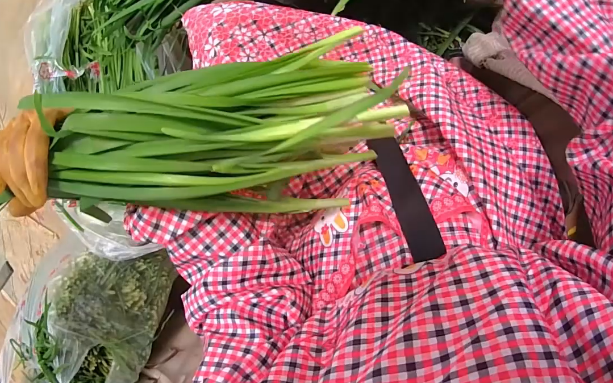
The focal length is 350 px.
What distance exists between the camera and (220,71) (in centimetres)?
22.8

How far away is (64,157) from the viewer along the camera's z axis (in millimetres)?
200

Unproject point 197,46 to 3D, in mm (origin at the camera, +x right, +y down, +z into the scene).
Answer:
(-128, -177, 383)

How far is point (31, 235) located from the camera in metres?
1.247

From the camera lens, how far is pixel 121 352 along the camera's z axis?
651 millimetres

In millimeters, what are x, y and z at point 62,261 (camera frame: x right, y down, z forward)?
(-605, 166, 700)

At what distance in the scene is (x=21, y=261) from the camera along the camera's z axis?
4.497 ft

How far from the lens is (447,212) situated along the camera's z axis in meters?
0.297

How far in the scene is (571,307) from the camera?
153 millimetres

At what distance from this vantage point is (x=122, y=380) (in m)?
0.616

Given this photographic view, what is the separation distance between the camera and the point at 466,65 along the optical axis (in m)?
0.574

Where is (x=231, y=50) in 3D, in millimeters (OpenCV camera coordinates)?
(-82, -161, 367)
